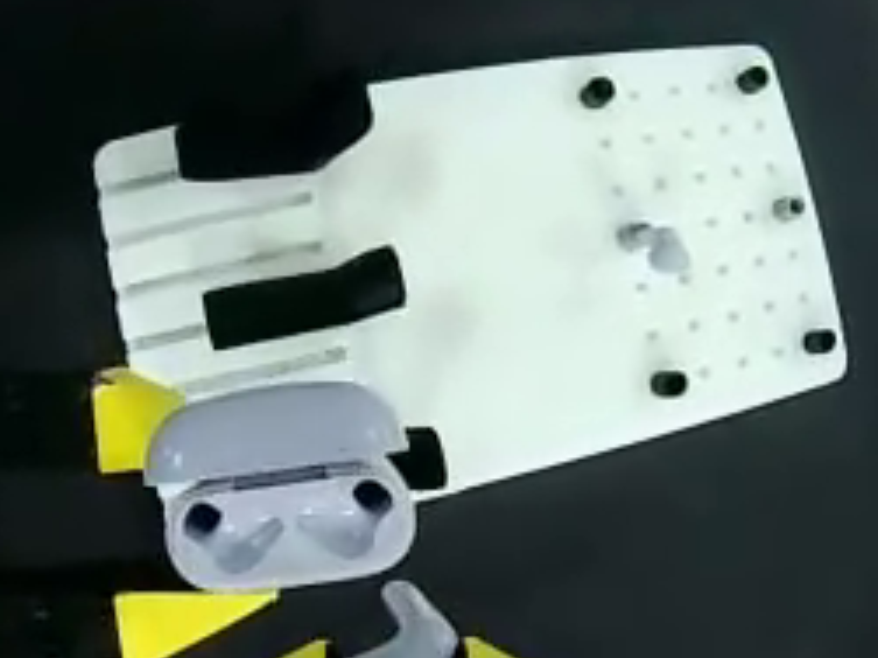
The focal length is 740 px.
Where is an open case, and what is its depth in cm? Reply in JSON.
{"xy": [278, 512], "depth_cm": 14.0}
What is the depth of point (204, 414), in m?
0.128
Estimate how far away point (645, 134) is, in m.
0.285
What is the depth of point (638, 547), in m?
0.293
